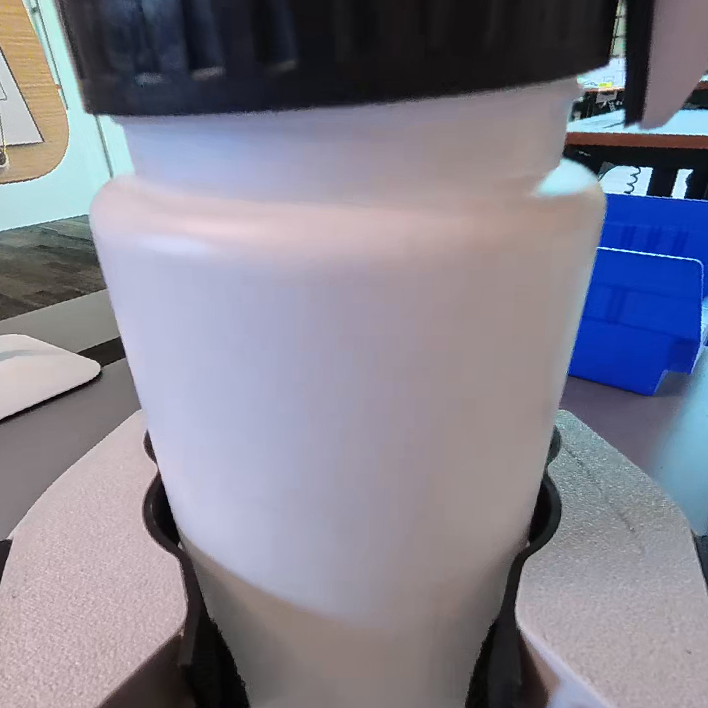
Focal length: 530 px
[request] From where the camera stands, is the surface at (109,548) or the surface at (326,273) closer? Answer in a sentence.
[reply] The surface at (326,273) is closer to the camera.
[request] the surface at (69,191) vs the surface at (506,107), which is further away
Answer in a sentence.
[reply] The surface at (69,191) is deeper.
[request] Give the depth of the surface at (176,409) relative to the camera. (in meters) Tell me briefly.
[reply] About 0.069 meters.
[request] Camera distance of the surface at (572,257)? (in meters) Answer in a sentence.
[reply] It's roughly 0.065 meters from the lens.
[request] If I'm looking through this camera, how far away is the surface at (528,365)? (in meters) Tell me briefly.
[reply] 0.067 meters or so.
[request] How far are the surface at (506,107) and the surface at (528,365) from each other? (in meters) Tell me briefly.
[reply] Just about 0.028 meters.
